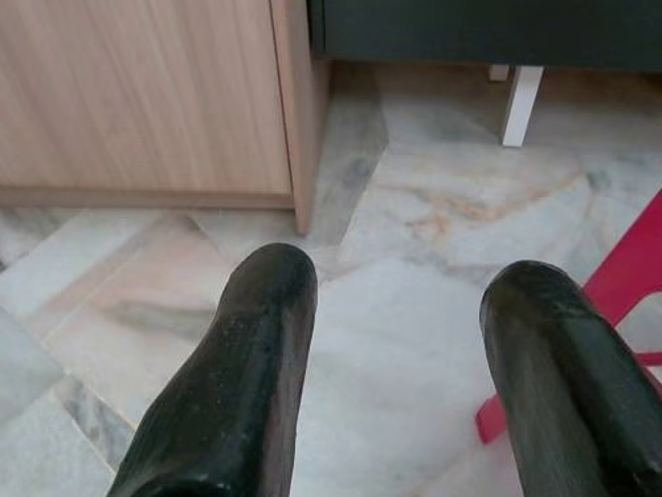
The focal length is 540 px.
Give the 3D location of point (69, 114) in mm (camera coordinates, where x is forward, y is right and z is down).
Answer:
(765, -360, -184)

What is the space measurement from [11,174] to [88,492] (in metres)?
0.502

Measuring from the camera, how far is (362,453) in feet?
2.169

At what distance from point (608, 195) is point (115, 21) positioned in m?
0.848

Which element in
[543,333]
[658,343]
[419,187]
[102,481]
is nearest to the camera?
[543,333]

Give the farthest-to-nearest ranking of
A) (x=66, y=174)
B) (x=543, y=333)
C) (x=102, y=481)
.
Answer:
(x=66, y=174) → (x=102, y=481) → (x=543, y=333)

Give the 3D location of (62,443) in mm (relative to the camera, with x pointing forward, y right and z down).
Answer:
(684, -336, 245)

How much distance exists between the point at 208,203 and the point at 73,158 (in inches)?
8.17

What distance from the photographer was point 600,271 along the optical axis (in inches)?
17.06

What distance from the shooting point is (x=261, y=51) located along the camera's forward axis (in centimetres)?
66.8

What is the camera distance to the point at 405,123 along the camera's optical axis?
1132 mm

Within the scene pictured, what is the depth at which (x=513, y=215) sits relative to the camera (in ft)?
3.086

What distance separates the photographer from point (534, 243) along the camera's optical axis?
89.1 cm

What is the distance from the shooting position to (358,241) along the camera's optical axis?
905mm

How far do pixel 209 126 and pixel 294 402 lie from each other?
2.361ft

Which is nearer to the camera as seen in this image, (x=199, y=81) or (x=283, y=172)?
(x=199, y=81)

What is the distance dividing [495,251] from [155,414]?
2.860 feet

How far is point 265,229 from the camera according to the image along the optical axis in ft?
3.037

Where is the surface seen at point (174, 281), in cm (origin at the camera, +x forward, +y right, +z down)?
(85.3, -24.4, 5.3)

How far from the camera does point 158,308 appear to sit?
0.820 meters

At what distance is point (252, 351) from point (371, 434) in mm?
654

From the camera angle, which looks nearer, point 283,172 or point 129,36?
point 129,36

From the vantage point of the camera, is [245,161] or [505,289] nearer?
[505,289]
